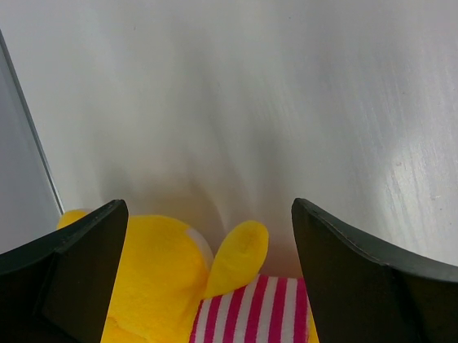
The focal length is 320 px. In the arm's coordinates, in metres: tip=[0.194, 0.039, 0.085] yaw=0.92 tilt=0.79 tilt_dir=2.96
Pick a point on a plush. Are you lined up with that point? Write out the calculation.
Plush: at (184, 304)
Spot straight below the gripper: (254, 176)
Offset right in the image: about -0.019 m
Offset up in the image: about -0.061 m
Image right, in the arm's axes = (cos(yaw), sin(yaw)) = (cos(0.92), sin(0.92)) = (0.606, 0.796)
Image up, in the arm's axes = (-sin(yaw), cos(yaw)) = (-0.796, 0.606)
Move = offset right * image right + offset up * image up = -0.019 * (0.606, 0.796) + (-0.061) * (-0.796, 0.606) = (0.037, -0.052) m
Goal = tip + move = (0.194, 0.039) + (0.037, -0.052) = (0.231, -0.013) m
Distance to move = sqrt(0.037^2 + (-0.052)^2) = 0.064 m
Lined up (within 0.02 m)? 0.064 >= 0.02, so no
